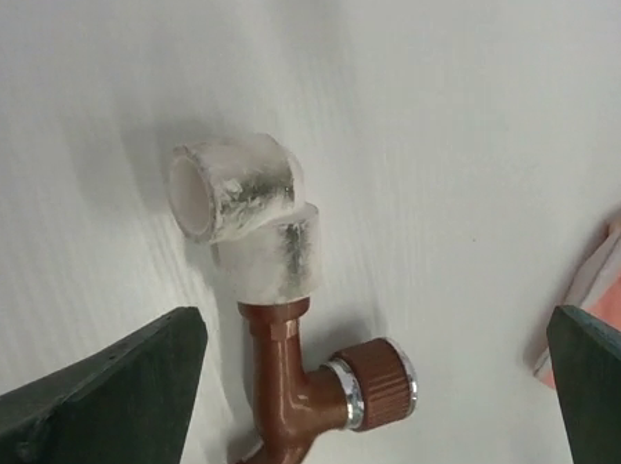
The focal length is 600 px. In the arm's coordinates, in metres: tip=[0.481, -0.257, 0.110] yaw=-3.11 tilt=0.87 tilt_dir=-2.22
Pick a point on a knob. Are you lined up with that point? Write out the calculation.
Knob: at (381, 392)
Where the gripper would land, going straight down: (260, 261)
Offset right in the picture ≈ 0.054 m
Offset up in the picture ≈ -0.069 m
Picture right, in the arm's axes = (cos(yaw), sin(yaw)) = (cos(-3.11), sin(-3.11)) = (-1.000, -0.032)
Picture up, in the arm's axes = (-sin(yaw), cos(yaw)) = (0.032, -1.000)
Move = offset right * picture right + offset up * picture up = 0.054 * (-1.000, -0.032) + (-0.069) * (0.032, -1.000) = (-0.056, 0.067) m
Goal = tip + move = (0.481, -0.257) + (-0.056, 0.067) = (0.425, -0.190) m
Distance to move = sqrt((-0.056)^2 + 0.067^2) = 0.087 m
Lined up (within 0.02 m)? 0.087 >= 0.02, so no
